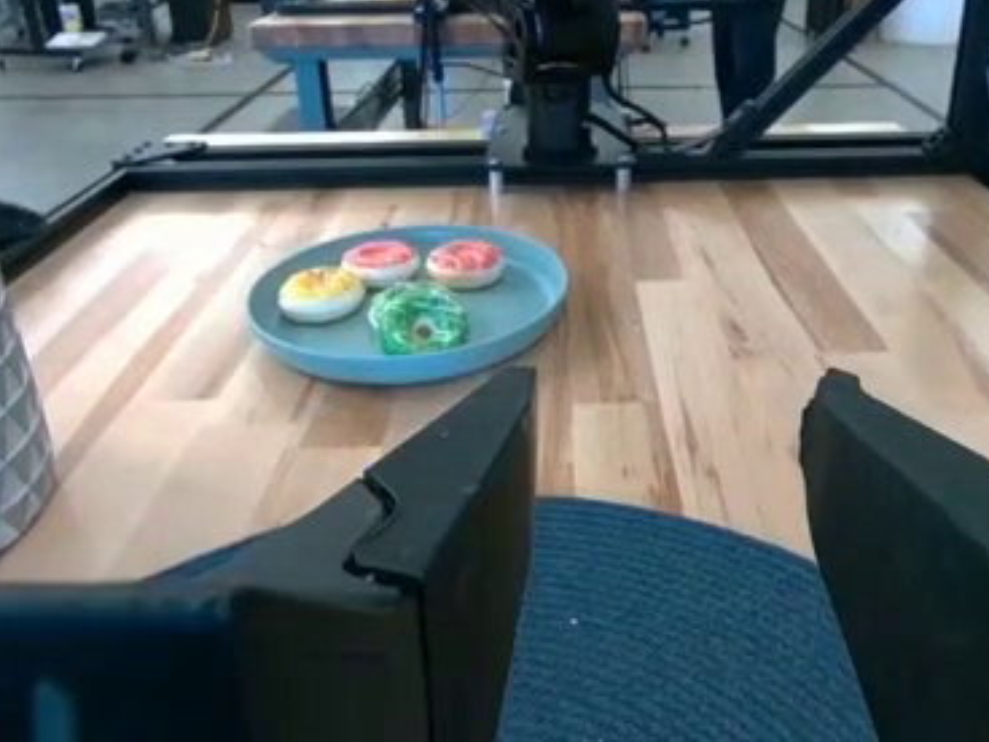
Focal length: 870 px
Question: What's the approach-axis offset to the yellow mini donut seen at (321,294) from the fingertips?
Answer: 38.7 centimetres

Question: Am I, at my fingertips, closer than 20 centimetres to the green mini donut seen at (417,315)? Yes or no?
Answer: no

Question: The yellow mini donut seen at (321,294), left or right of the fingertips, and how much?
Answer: left: 18.2 centimetres

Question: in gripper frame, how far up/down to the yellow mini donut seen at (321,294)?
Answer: down: 13.8 centimetres

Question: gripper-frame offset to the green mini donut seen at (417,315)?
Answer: left: 11.8 centimetres, down: 14.0 centimetres, forward: 35.9 centimetres

